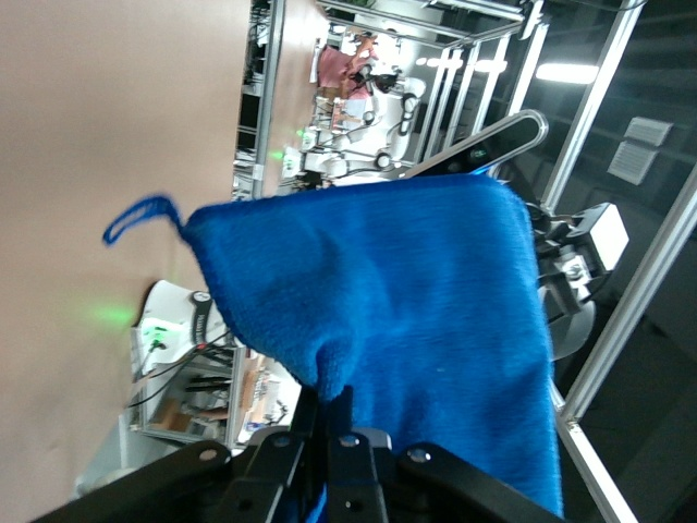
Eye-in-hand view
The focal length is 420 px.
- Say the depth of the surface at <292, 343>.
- 0.148m
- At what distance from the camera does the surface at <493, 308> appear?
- 0.177m
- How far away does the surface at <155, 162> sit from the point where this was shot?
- 0.883m
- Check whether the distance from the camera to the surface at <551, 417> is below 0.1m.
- no
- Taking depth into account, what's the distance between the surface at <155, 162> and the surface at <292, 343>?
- 0.868m
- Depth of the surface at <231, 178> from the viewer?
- 1.568m
